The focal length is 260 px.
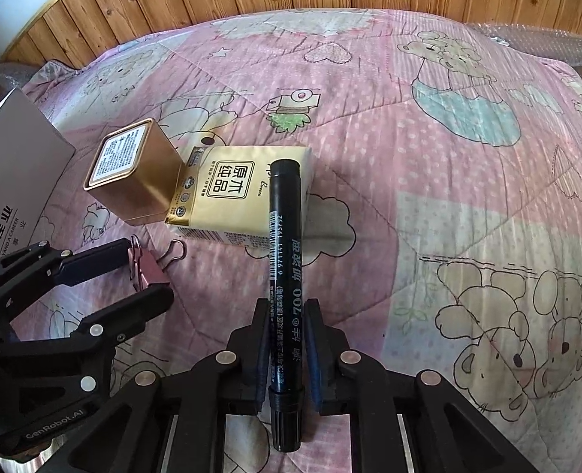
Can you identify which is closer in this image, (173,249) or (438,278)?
(438,278)

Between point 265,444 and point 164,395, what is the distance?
0.072 meters

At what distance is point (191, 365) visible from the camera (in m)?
0.121

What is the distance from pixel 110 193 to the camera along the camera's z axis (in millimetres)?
129

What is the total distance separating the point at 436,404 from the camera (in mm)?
53

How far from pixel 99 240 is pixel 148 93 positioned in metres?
0.183

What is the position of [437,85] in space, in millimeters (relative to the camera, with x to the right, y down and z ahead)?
(133, -136, 184)

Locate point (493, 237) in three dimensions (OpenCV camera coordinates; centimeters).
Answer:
(12.3, 0.0, 12.5)

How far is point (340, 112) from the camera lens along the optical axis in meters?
0.179

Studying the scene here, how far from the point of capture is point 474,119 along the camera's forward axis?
0.164 meters

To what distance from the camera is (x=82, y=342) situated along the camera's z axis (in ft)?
0.257

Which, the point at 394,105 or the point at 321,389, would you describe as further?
the point at 394,105

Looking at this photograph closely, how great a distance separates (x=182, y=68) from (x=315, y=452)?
0.367 m

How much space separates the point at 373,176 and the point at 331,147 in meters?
0.034

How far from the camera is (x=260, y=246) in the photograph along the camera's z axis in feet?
0.455

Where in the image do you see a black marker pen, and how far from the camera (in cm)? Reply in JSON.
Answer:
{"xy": [284, 274], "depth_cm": 10.5}

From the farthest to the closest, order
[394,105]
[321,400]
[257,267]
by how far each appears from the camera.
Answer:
1. [394,105]
2. [257,267]
3. [321,400]

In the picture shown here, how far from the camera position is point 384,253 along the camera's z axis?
133 mm
